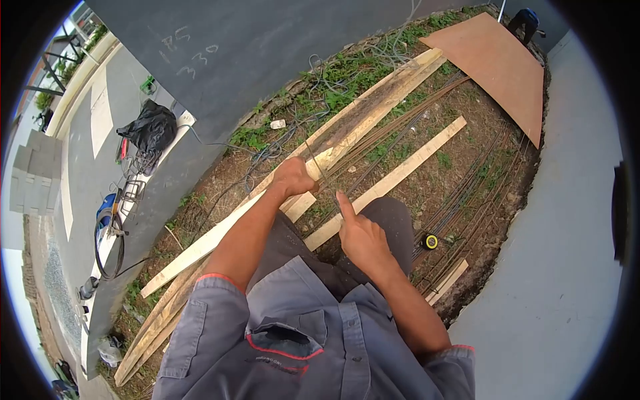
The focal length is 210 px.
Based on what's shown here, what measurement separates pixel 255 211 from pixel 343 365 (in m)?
0.298

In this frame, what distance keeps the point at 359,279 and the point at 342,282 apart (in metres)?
0.044

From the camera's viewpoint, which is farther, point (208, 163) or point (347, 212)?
point (208, 163)

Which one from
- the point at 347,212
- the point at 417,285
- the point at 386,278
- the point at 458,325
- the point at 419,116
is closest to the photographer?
the point at 386,278

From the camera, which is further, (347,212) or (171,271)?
(171,271)

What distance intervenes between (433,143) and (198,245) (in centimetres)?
108.0

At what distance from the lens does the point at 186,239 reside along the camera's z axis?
33.56 inches

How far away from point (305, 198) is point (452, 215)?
0.707 meters

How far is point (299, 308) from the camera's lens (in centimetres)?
44.5

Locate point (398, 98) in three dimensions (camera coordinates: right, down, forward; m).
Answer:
(0.419, -0.567, 0.847)

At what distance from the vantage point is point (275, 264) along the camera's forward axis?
542 mm

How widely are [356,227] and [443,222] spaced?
0.697m

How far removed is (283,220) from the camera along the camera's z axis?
2.158 ft

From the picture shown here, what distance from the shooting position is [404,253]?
1.740ft

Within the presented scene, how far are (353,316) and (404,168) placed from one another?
27.27 inches

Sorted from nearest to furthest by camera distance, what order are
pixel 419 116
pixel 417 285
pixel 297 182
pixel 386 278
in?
pixel 386 278
pixel 297 182
pixel 417 285
pixel 419 116

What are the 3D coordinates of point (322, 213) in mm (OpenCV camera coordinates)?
(31, 5, 818)

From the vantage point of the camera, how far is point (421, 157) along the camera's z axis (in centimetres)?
81.2

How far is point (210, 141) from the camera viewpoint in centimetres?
70.0

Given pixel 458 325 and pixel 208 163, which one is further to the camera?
pixel 208 163

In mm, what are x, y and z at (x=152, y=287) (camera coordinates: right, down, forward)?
(-810, 374, 739)

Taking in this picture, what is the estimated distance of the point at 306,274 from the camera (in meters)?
0.501

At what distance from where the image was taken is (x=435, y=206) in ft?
2.774
